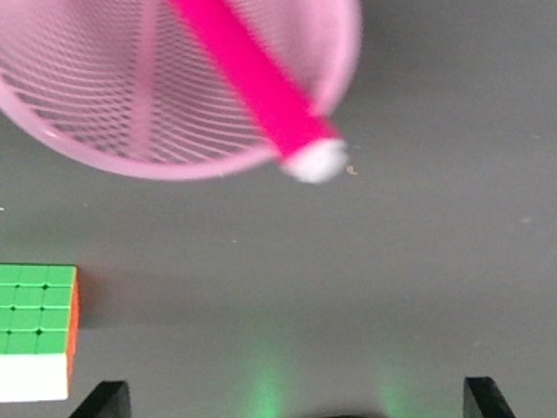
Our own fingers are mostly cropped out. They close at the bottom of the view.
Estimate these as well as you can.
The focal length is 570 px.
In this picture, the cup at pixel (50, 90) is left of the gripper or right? left
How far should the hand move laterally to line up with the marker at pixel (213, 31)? 0.7 in left
